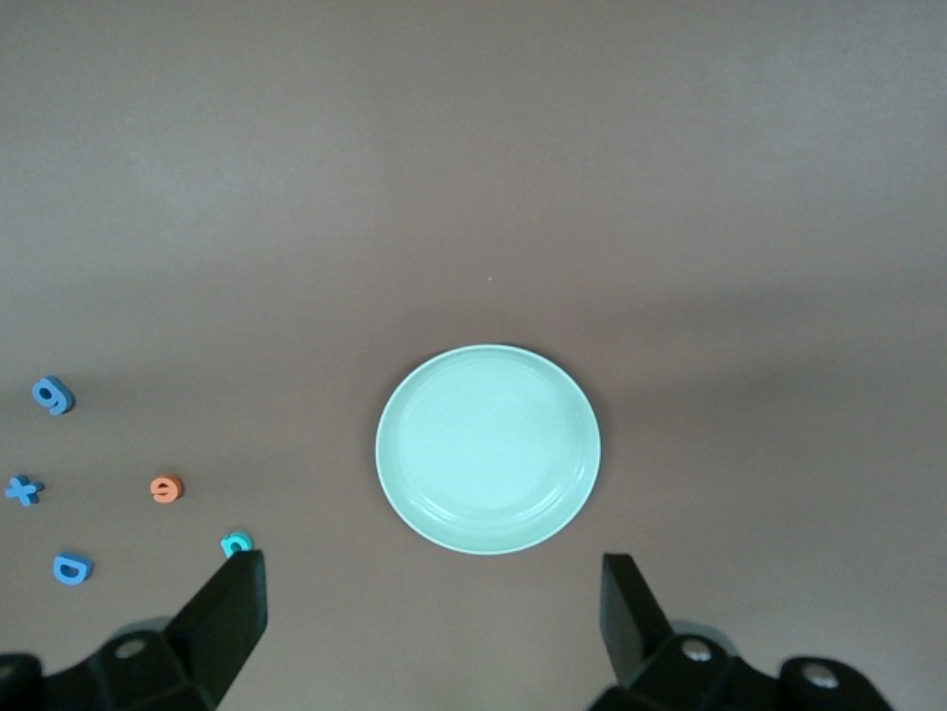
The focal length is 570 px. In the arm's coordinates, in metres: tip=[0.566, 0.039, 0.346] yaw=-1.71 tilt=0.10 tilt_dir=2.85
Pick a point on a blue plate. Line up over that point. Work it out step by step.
Blue plate: at (489, 445)
Spot straight below the gripper: (466, 345)
Error right in the picture ≈ 0.020 m
Error up in the picture ≈ -0.096 m
Picture right, in the arm's axes = (cos(yaw), sin(yaw)) = (cos(-1.71), sin(-1.71)) = (-0.139, -0.990)
Picture up, in the arm's axes = (-sin(yaw), cos(yaw)) = (0.990, -0.139)
Move = error right * picture right + error up * picture up = 0.020 * (-0.139, -0.990) + (-0.096) * (0.990, -0.139) = (-0.098, -0.006) m
New position = tip + move = (0.566, 0.039) + (-0.098, -0.006) = (0.468, 0.033) m
Distance to move = sqrt((-0.098)^2 + (-0.006)^2) = 0.098 m
Lined up to begin with (within 0.02 m)? 0.098 >= 0.02, so no
